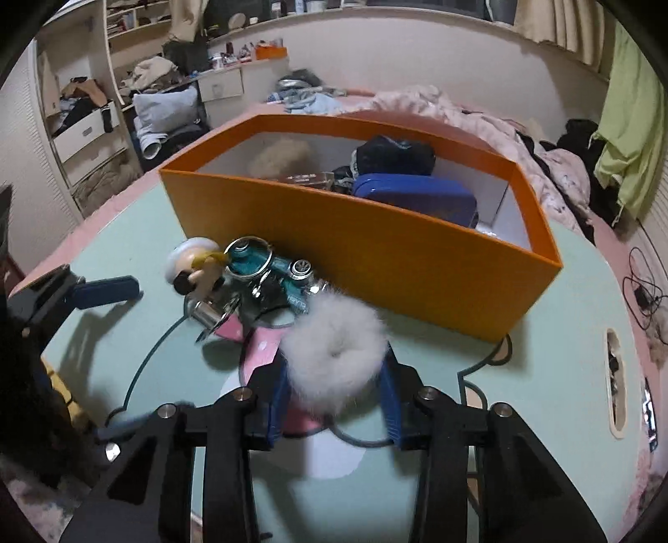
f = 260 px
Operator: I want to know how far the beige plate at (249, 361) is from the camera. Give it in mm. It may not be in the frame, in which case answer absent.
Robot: absent
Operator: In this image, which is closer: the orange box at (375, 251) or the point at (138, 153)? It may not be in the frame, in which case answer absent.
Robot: The orange box at (375, 251).
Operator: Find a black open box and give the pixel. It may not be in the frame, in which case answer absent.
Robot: absent
